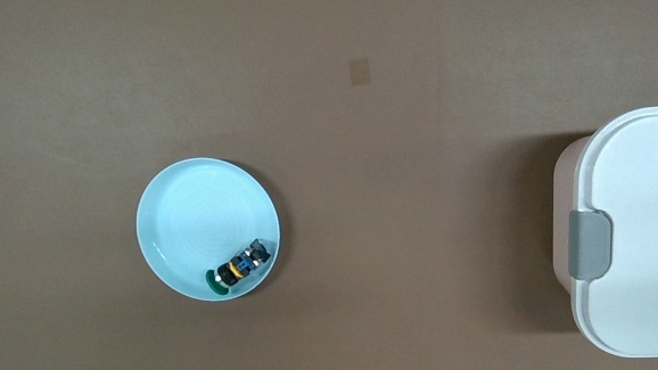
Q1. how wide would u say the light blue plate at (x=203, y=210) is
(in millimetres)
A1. approximately 185 millimetres

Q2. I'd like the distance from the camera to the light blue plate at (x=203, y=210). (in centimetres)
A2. approximately 56.7 centimetres

